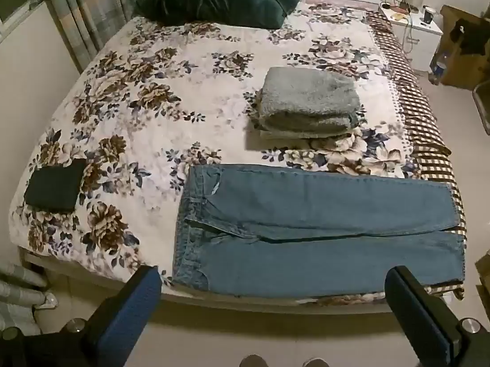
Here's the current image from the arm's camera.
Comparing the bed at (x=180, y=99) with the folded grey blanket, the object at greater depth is the bed.
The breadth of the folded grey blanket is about three hundred eight millimetres.
